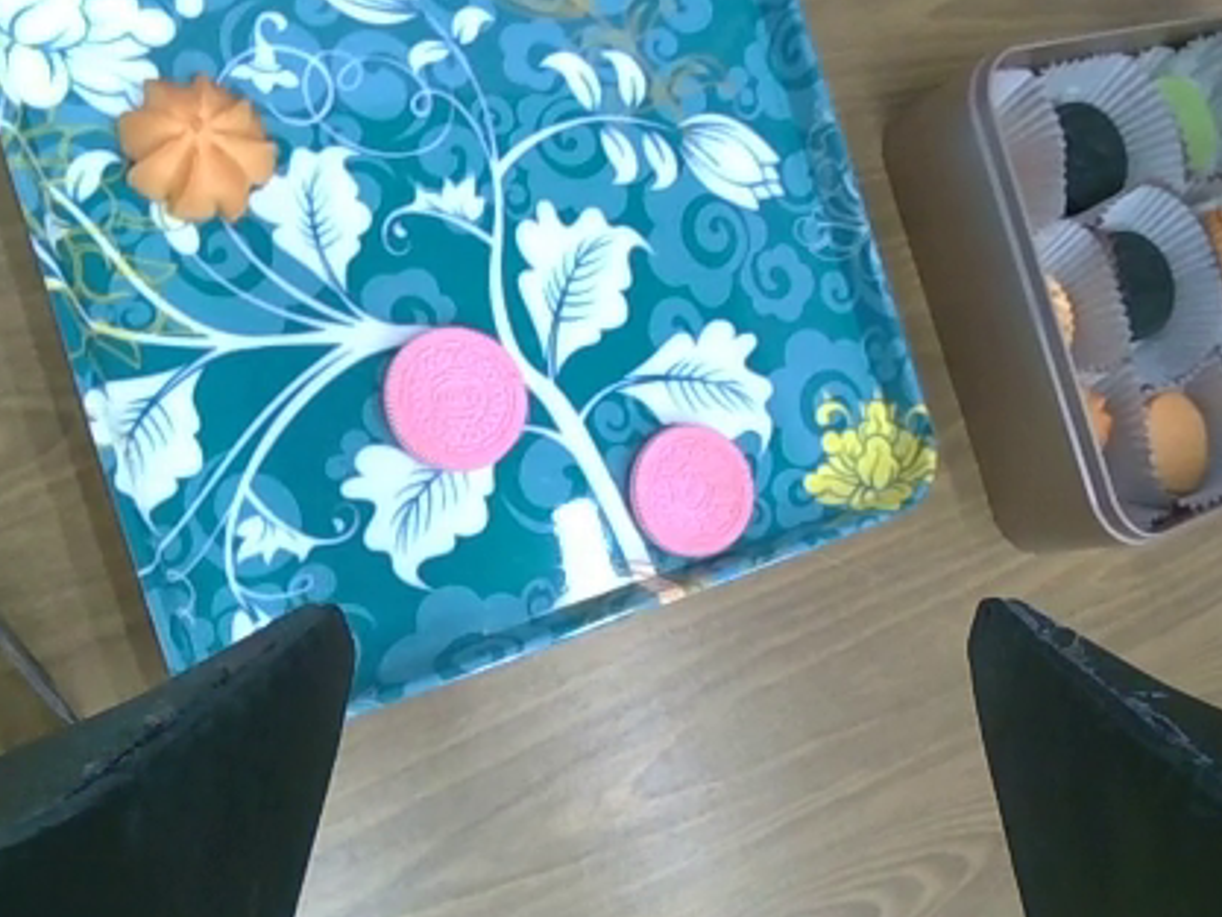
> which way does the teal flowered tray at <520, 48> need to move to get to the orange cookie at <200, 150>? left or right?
left
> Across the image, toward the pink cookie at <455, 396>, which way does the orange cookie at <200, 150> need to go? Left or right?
right
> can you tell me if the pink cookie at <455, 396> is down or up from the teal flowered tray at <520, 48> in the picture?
down
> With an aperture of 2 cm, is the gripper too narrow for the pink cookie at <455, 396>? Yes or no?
Yes
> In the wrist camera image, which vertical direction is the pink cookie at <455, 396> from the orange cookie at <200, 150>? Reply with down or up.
down
